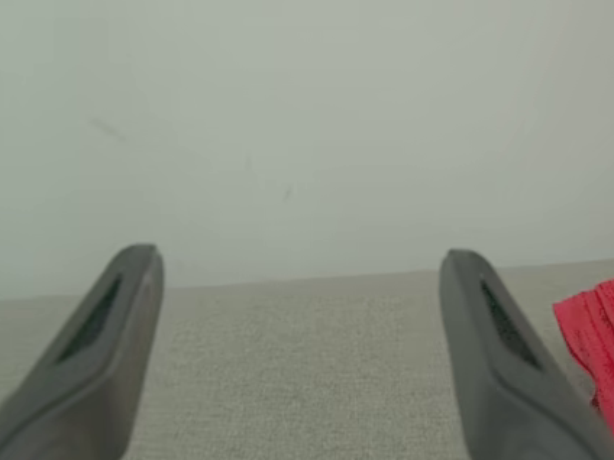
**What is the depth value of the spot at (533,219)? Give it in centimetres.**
66.9 centimetres

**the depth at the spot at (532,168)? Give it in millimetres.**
649 millimetres

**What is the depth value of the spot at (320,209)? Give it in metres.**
0.689 metres

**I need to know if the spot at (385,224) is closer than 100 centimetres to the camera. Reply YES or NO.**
YES

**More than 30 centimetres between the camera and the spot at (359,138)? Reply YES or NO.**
YES

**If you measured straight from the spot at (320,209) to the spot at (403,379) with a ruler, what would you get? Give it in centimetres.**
34.1 centimetres

